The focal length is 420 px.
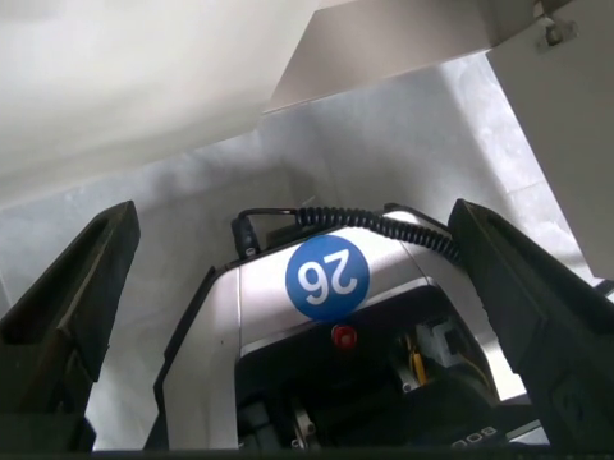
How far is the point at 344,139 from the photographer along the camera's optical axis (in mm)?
699

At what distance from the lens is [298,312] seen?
46.7cm

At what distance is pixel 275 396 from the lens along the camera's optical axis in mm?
481

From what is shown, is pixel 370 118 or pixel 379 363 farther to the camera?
pixel 370 118

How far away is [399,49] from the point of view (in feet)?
2.14

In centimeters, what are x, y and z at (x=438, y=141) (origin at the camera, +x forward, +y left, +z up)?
(75.4, -23.0, 15.6)

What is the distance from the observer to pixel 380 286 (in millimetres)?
490

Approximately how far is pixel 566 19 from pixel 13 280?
827mm

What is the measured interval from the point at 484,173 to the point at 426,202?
127mm

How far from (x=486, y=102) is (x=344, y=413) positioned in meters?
0.58

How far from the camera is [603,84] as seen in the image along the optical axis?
54.5cm

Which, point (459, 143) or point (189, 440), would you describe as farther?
point (459, 143)

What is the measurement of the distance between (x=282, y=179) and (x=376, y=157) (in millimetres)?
170

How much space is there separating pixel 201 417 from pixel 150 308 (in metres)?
0.24

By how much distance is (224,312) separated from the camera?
0.45 metres

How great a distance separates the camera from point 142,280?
2.059 ft

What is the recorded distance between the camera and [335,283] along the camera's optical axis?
473 mm

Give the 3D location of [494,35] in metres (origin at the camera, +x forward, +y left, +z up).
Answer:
(0.669, -0.289, 0.302)

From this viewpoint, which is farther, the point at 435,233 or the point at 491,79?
the point at 491,79

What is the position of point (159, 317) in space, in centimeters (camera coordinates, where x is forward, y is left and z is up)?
(64.5, 23.6, -14.0)

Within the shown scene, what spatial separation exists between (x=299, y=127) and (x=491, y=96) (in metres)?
0.36
